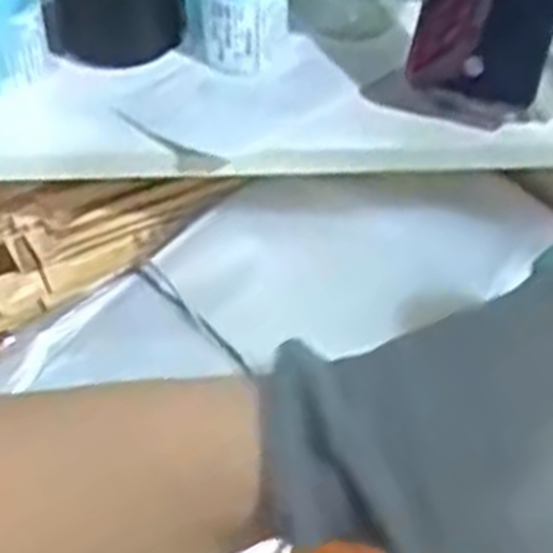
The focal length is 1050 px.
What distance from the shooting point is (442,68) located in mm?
640

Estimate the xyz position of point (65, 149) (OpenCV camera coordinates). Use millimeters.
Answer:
(-133, -79, 665)

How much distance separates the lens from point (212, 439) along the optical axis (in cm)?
25.5

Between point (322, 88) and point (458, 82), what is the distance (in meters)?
0.088

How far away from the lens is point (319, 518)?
236 millimetres

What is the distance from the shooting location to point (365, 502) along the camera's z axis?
230 millimetres

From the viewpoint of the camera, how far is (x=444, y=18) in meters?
0.636

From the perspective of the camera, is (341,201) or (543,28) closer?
(543,28)

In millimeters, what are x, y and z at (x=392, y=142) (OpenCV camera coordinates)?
(70, -80, 656)

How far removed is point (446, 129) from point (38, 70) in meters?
0.263

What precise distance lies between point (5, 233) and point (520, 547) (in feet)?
1.759

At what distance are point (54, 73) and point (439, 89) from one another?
0.249 meters

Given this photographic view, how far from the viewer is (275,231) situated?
2.339 feet

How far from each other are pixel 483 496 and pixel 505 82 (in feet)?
1.493

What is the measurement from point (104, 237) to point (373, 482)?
0.509 m

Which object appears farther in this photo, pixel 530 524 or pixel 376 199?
pixel 376 199

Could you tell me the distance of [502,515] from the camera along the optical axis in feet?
0.740

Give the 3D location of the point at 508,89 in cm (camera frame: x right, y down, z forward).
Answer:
(13.6, -10.8, 64.2)

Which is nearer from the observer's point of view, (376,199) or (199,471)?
(199,471)

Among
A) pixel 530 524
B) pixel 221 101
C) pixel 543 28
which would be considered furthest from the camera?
pixel 221 101

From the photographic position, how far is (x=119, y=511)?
0.263 meters

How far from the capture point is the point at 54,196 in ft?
2.358

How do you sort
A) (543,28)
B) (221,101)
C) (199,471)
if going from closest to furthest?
1. (199,471)
2. (543,28)
3. (221,101)
